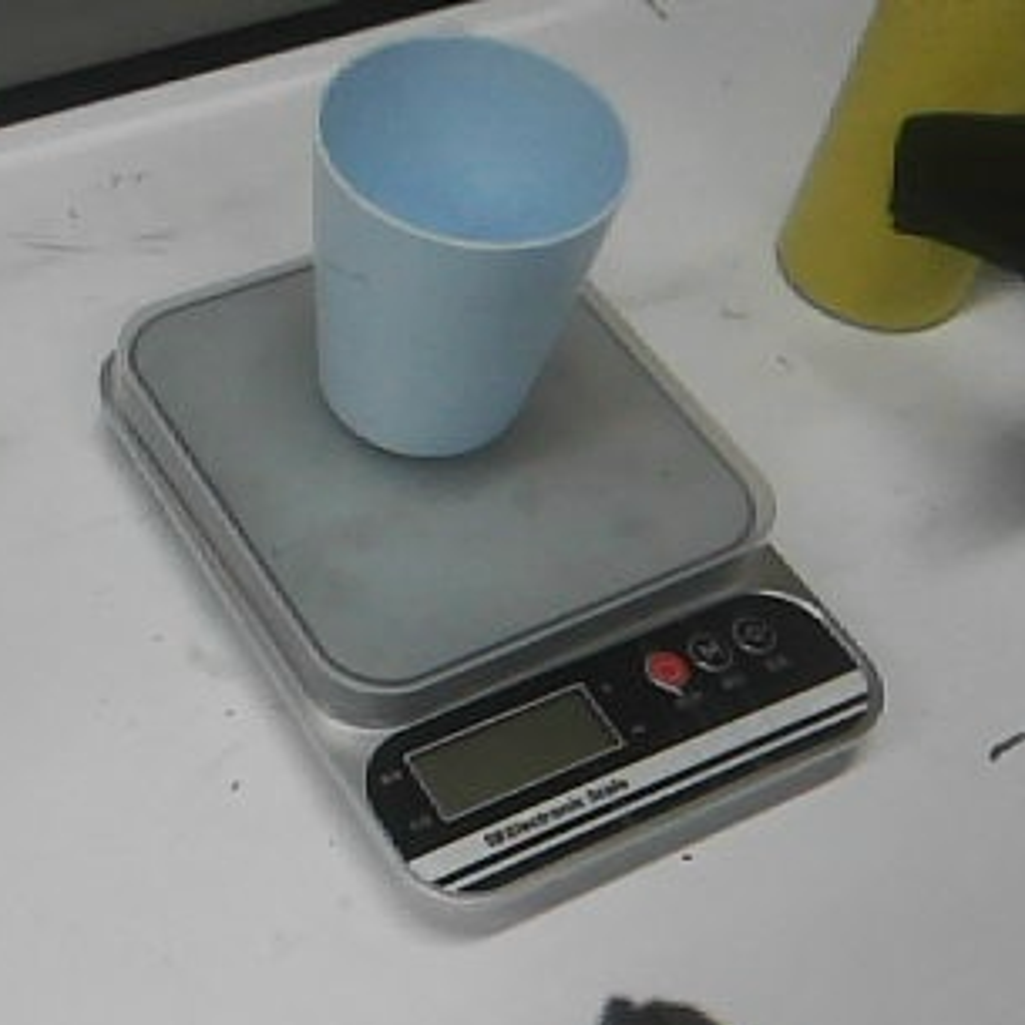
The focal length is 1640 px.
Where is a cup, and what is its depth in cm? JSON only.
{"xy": [472, 166], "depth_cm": 42.8}
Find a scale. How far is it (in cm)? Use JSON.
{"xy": [556, 663], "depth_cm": 42.7}
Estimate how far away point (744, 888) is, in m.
0.421
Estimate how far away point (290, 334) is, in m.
0.463
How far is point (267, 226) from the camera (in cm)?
54.7
